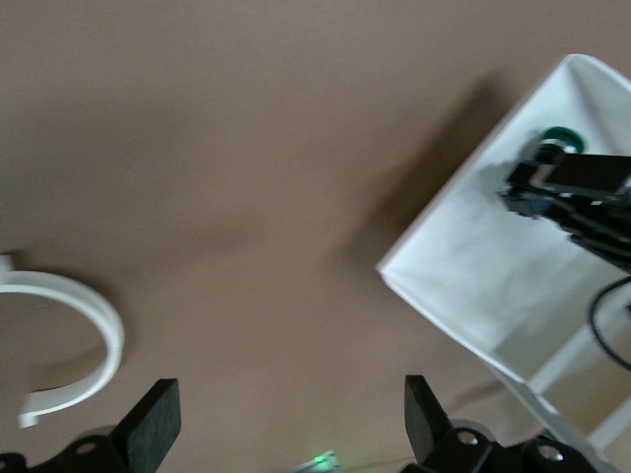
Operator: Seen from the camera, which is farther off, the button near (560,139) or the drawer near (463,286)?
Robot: the drawer
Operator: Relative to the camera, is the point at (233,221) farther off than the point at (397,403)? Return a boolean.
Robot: false
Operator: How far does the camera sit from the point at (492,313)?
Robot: 468 millimeters
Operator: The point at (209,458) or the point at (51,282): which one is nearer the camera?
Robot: the point at (51,282)
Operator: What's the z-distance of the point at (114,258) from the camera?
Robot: 367 millimeters
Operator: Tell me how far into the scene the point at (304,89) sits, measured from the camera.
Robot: 347 millimeters
